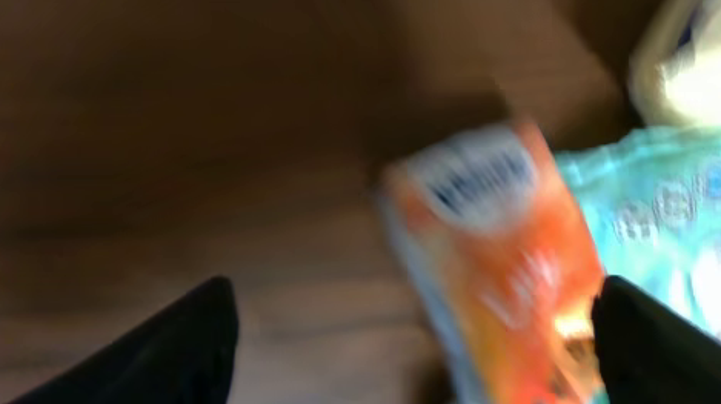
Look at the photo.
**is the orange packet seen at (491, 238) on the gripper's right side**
yes

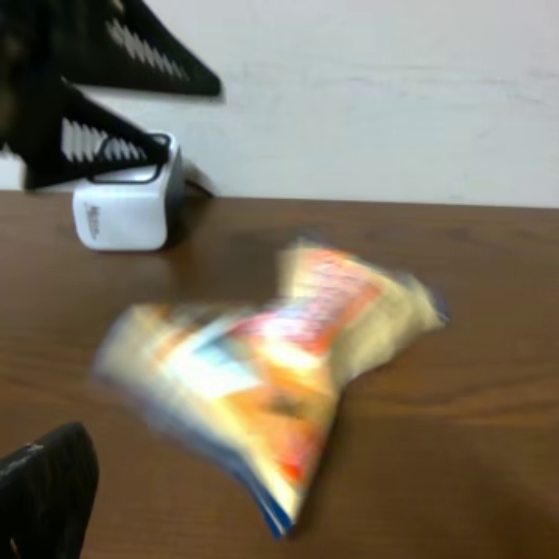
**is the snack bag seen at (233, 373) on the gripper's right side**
no

